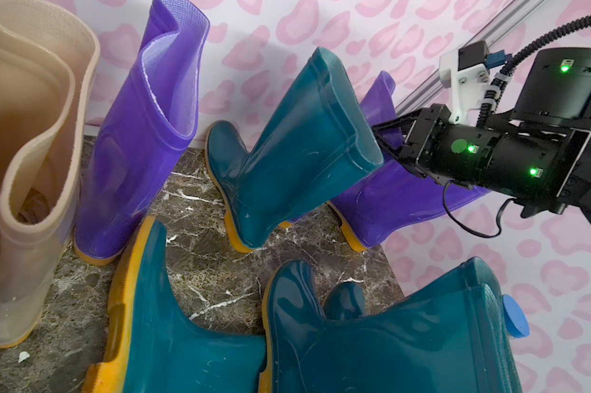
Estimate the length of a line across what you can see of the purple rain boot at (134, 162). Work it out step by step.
Real size ≈ 28.6 cm
Opposite edges: (94, 264), (196, 8)
Size in the image = √((196 - 94)² + (264 - 8)²) = 276 px
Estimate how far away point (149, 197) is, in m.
0.278
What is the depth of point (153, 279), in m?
0.361
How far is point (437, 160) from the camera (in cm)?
36.8
